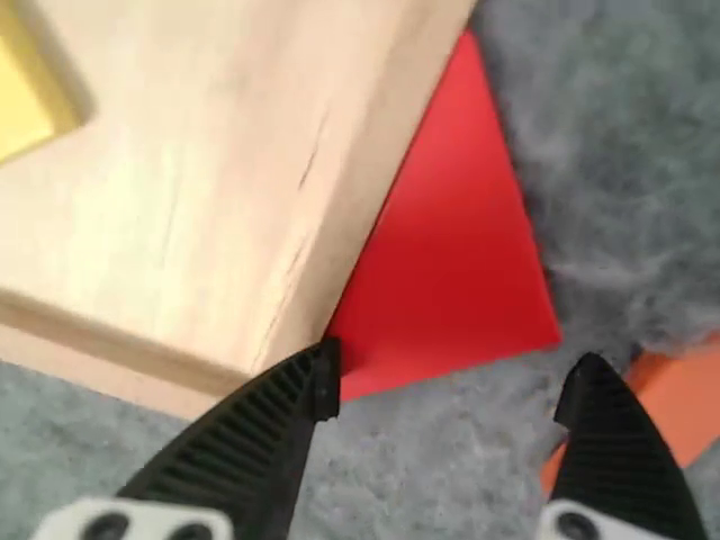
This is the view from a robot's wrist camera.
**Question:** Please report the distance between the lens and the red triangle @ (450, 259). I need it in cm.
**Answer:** approx. 11.4cm

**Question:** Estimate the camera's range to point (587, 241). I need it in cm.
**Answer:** approx. 11.3cm

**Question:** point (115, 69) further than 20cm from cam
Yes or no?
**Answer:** no

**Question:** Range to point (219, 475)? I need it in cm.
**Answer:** approx. 8.3cm

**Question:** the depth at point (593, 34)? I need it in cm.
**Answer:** approx. 9.7cm

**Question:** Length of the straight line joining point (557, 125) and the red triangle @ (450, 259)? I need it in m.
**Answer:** approx. 0.035m

